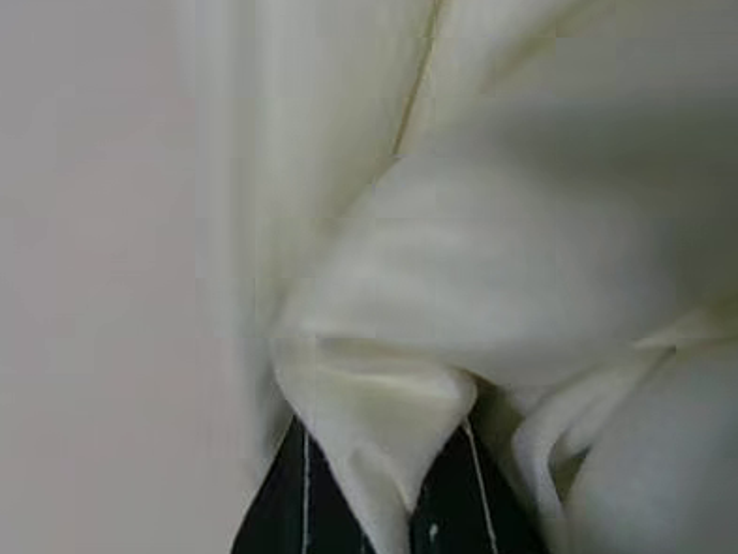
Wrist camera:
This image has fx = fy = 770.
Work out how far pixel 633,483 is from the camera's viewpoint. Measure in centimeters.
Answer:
7.2 centimeters
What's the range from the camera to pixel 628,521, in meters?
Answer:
0.072 meters
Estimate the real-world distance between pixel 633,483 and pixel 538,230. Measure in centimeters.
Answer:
2.5 centimeters
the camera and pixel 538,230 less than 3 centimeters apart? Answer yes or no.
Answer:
no
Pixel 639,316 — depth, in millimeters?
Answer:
70 millimeters
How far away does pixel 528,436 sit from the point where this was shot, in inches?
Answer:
3.0 inches
